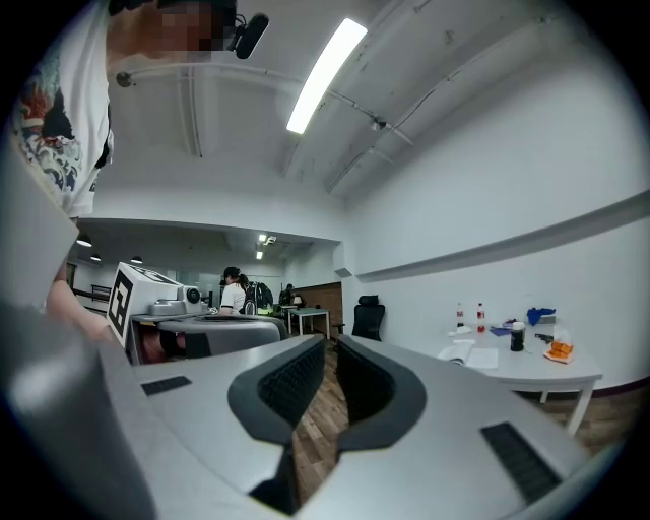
the spot at (279,191) range from camera ... 2.3 meters
closer: the spot at (263,178) or the spot at (456,347) ... The spot at (456,347)
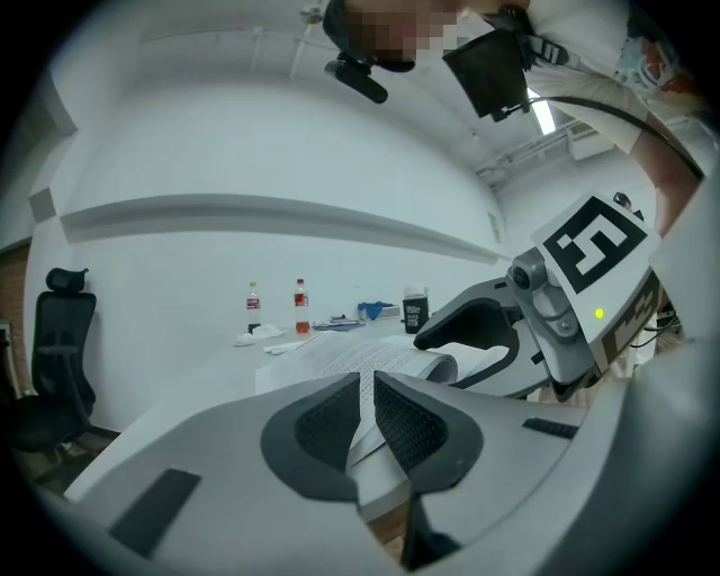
the spot at (393,233) range from camera ... 1.3 meters
closer: the spot at (399,212) or the spot at (513,196) ... The spot at (399,212)
